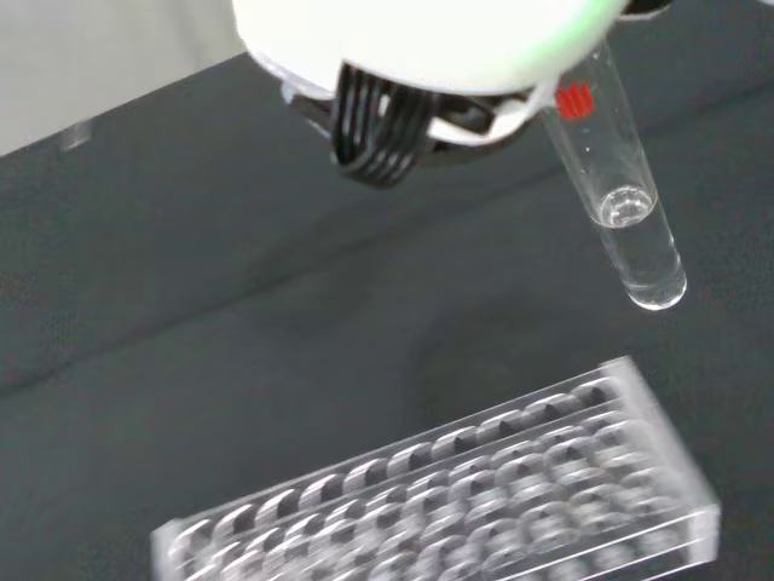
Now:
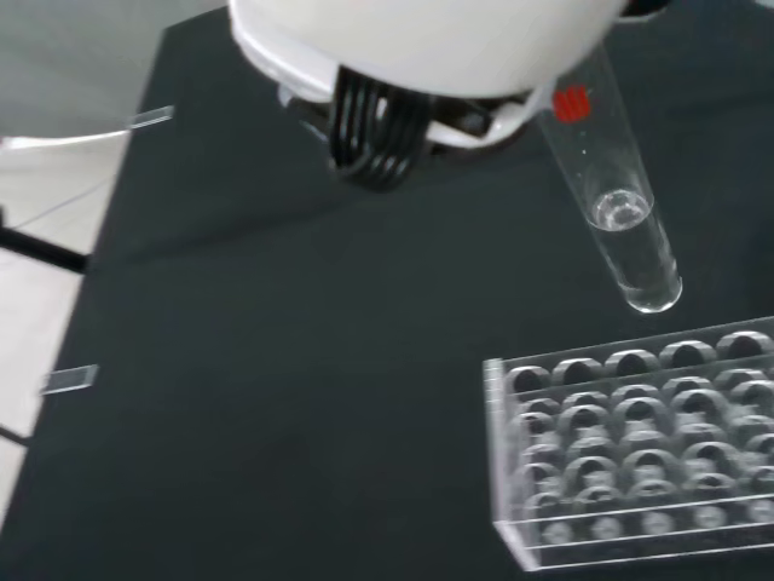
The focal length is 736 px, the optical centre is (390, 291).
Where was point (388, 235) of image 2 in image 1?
[104, 396]
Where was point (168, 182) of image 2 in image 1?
out of view
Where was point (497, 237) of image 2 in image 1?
[204, 385]
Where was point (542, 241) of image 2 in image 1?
[243, 383]
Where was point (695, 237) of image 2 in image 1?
[368, 363]
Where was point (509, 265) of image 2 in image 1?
[214, 412]
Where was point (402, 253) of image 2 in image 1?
[117, 413]
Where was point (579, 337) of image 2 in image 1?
[274, 474]
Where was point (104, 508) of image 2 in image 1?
out of view
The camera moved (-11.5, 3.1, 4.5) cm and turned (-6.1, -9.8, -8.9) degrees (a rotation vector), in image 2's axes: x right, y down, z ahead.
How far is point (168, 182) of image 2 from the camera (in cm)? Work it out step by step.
Same point in image 1: out of view, so can't triangulate
Depth ≈ 65.1 cm
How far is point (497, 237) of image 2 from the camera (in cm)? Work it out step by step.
Same point in image 1: (204, 385)
Lens distortion: small
With the camera's turn undone = (204, 385) rotated by (6.1, 9.8, 8.9) degrees = (328, 285)
Disparity in x = 328 − 497 = -169 px
Pixels from centre = 328 − 390 = -62 px
Depth = (focal length × move right − pixels from centre × move ahead) / disparity = (736 × (-11.5) − (-62) × 4.5) / (-169) = (-8464 − (-279)) / (-169) = -8185 / (-169) = 48.4 cm
